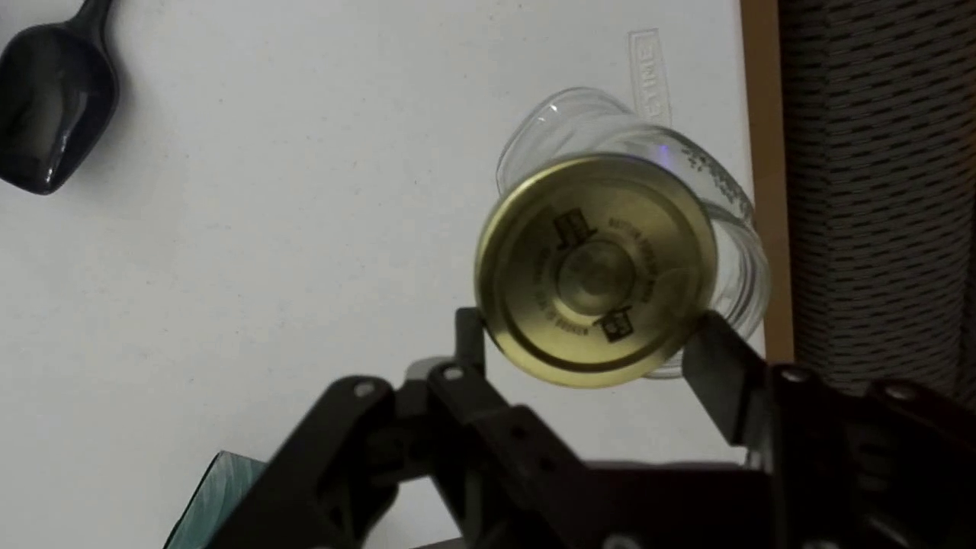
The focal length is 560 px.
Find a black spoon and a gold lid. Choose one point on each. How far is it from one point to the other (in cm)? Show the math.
Black spoon: pixel (59, 82), depth: about 27.4 cm
Gold lid: pixel (595, 268), depth: about 15.2 cm
Offset in the image plane: about 25.6 cm
Depth offset = 27.4 - 15.2 = 12.2 cm
Straight-line distance = sqrt(offset in the image plane^2 + depth offset^2) = sqrt(25.6^2 + 12.2^2) = 28.4 cm
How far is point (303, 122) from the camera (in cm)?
31.2
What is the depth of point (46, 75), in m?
0.273
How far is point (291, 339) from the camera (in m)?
0.373
